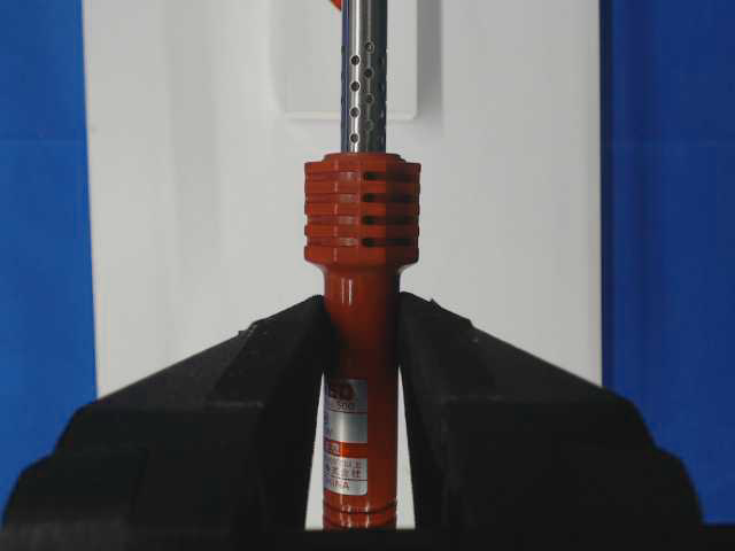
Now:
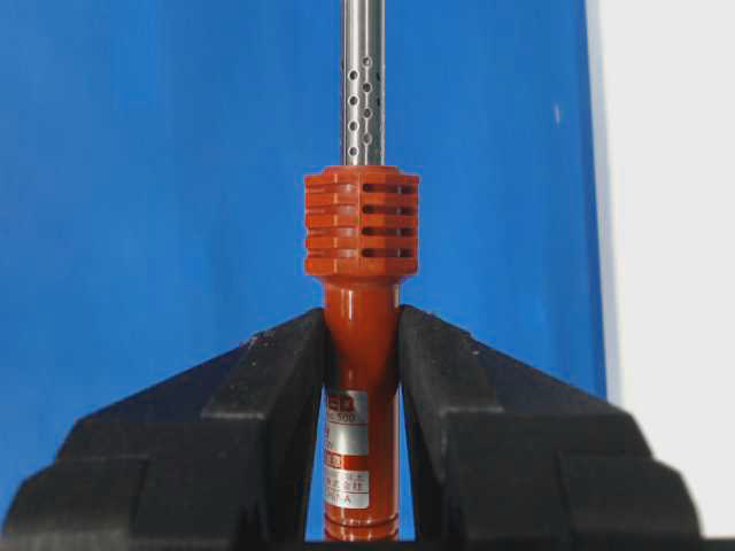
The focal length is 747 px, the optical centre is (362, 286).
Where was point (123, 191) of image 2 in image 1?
out of view
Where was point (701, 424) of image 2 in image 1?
[166, 133]
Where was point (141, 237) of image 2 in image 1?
out of view
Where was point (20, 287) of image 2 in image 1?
out of view
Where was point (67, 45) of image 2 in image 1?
out of view
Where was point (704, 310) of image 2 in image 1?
[172, 29]
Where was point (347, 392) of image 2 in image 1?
moved
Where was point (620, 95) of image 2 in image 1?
out of view
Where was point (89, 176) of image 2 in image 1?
out of view
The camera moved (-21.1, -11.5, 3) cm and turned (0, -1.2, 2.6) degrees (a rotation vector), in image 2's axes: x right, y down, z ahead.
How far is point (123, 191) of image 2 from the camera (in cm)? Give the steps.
In image 1: out of view, so can't triangulate
Depth: about 28.1 cm
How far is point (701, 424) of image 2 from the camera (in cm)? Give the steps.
In image 1: (166, 133)
Lens distortion: small
Corrected for the turn = (166, 133) rotated by (0, 1.2, -2.6) degrees = (176, 142)
Shift in x = 176 - 701 = -525 px
Pixels from centre = 176 - 362 = -186 px
Depth = (focal length * move right - pixels from centre * move ahead) / shift = (747 * (-21.1) - (-186) * 3) / (-525) = (-15761.7 - (-558)) / (-525) = -15203.7 / (-525) = 29.0 cm
